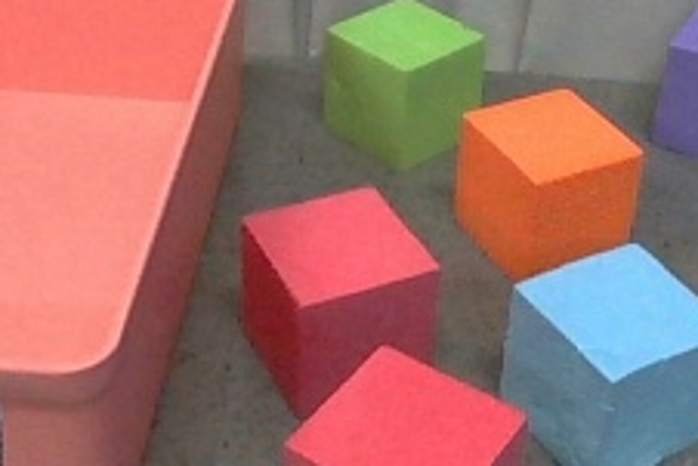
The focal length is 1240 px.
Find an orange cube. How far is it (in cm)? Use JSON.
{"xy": [548, 183], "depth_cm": 53.1}
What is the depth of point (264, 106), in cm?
68.6
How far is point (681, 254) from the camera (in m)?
0.594
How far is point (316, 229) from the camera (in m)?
0.491
